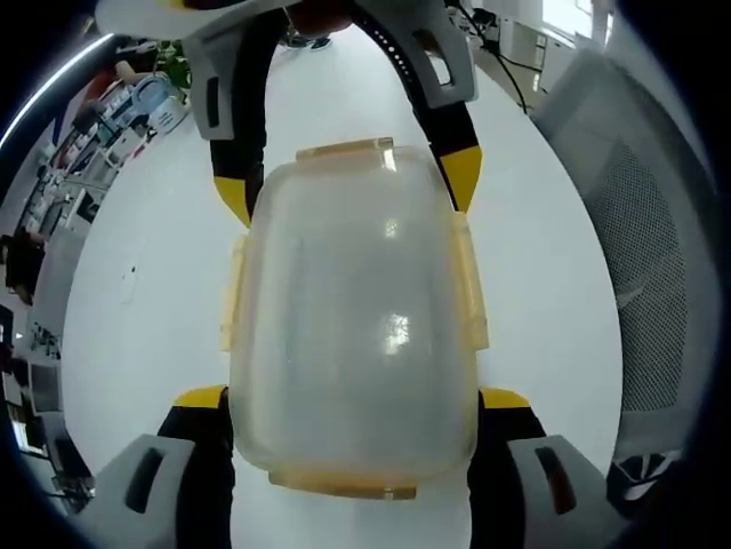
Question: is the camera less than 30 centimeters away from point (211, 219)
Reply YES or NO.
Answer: YES

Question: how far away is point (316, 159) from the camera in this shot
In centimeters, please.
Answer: 13 centimeters

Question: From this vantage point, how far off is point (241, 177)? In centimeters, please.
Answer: 11 centimeters

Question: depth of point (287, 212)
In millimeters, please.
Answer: 129 millimeters

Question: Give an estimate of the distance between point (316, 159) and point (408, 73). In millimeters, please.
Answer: 78 millimeters

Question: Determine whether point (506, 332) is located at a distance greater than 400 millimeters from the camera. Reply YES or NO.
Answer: NO

